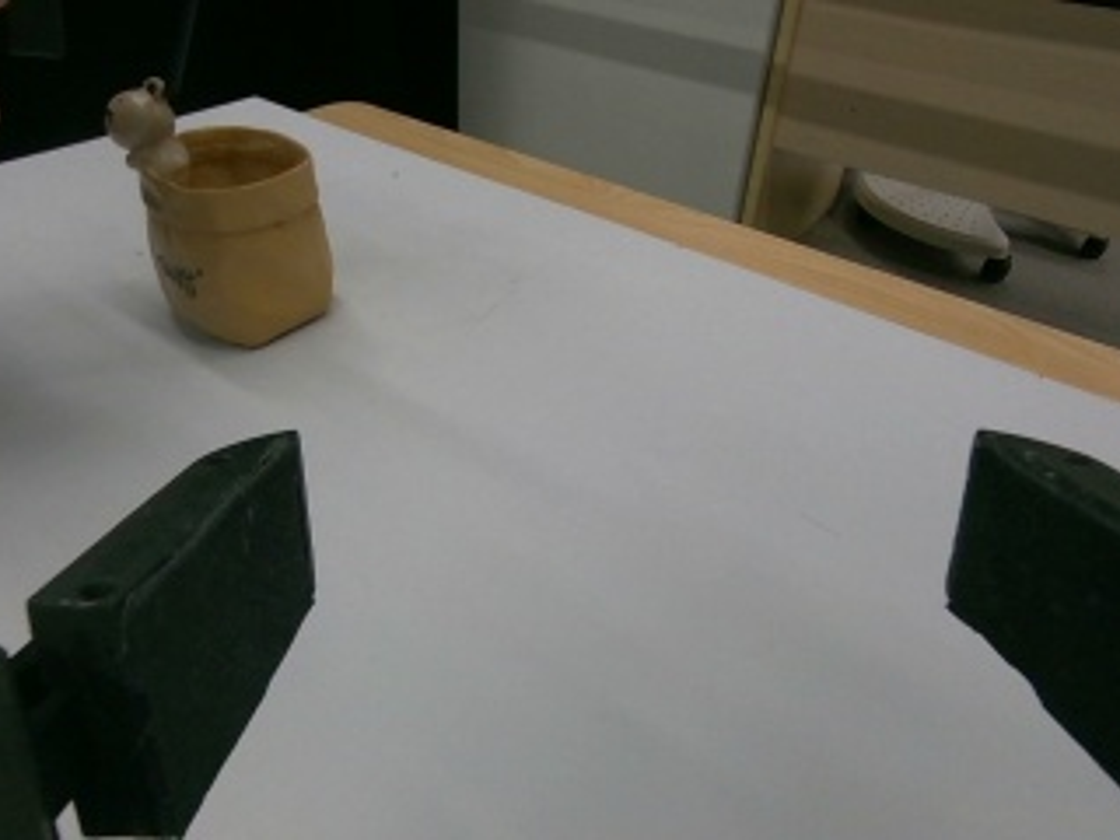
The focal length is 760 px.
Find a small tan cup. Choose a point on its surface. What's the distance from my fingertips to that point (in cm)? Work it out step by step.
Where the fingertips would meet: at (621, 477), depth ≈ 11.2 cm
Small tan cup: at (236, 229), depth ≈ 31.4 cm
Forward = object depth - fingertip depth = 31.4 - 11.2 = 20.2 cm
Right of the fingertips ≈ -14.3 cm
Down from the fingertips ≈ -8.8 cm
Total distance = √(forward² + right² + down²) = √(20.2² + (-14.3)² + (-8.8)²) = 26.3 cm
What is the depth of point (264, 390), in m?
0.327
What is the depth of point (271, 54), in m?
1.187
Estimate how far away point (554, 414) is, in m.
0.325
